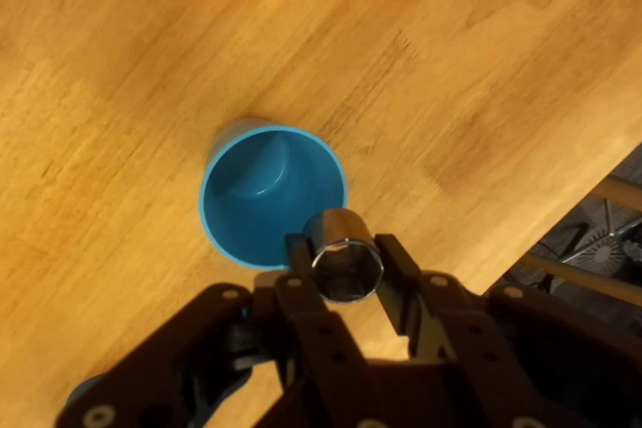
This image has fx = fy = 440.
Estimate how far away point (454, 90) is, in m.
0.302
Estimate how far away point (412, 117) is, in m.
0.304
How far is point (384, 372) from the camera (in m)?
0.092
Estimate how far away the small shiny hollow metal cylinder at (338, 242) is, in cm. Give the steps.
Actual span ≈ 3.8 cm
Edges: (328, 209), (357, 300)
Span in pixels = √((357 - 328)² + (300 - 209)²) = 96 px
Distance = focal length × actual span / span in pixels = 440 × 3.8 / 96 = 17.4 cm
